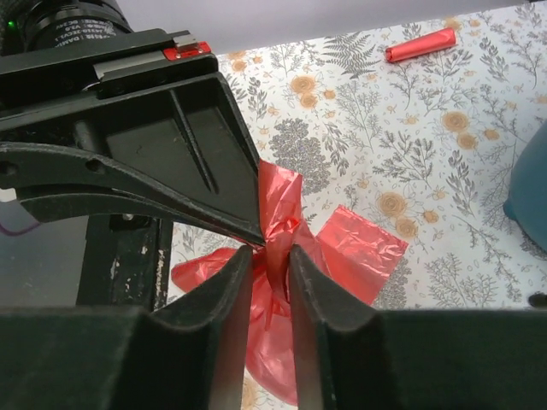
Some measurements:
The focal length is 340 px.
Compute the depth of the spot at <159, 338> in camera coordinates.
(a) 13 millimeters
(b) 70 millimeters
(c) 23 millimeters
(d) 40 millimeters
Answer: d
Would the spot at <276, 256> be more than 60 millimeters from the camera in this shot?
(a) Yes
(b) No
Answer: a
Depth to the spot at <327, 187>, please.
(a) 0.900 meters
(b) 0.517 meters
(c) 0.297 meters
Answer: b
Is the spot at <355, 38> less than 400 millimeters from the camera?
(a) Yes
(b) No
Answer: b
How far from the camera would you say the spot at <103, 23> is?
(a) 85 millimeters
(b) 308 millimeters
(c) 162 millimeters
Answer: c
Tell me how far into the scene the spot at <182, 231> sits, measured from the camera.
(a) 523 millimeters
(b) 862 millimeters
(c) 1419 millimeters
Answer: a
